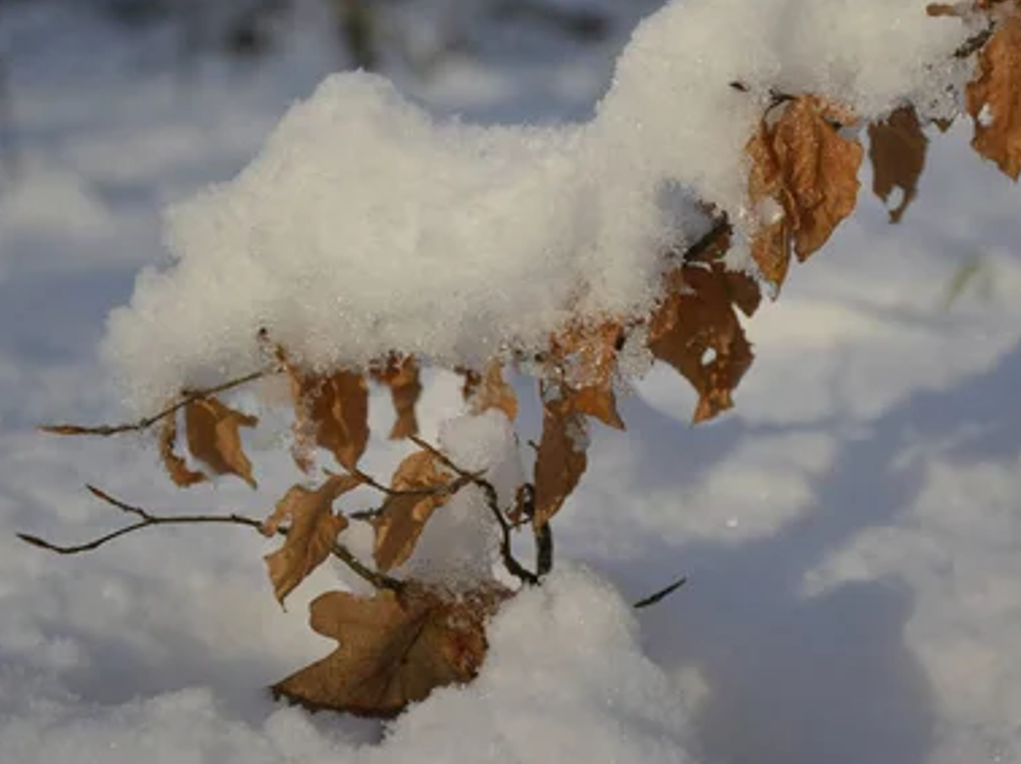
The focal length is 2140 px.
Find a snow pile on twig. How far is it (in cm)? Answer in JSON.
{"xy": [573, 193], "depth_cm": 66.7}
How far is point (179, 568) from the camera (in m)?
0.78
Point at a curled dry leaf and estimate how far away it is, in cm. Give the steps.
Pixel: (393, 649)
Endpoints: (271, 689), (506, 595)
Apparent span = √((506 - 271)² + (689 - 595)²) = 253 px
Actual span ≈ 8.2 cm
Depth = focal length × actual span / apparent span = 2140 × 8.2 / 253 = 69.4 cm
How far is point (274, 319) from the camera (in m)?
0.68
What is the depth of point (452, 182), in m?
0.68
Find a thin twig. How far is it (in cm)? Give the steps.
Pixel: (198, 519)
Endpoints: (17, 533), (403, 581)
Apparent span = √((403 - 17)² + (581 - 533)²) = 389 px
Actual span ≈ 12.5 cm
Depth = focal length × actual span / apparent span = 2140 × 12.5 / 389 = 68.8 cm
